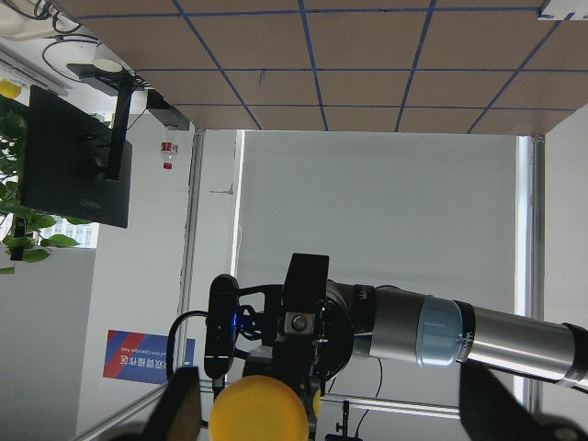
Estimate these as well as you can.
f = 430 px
From the viewpoint of this photo, the yellow button seen at 258,408 is 6.0 inches away.
Relative to the jaws, the side-to-side position of the yellow button seen at 258,408 is 1.0 inches left.
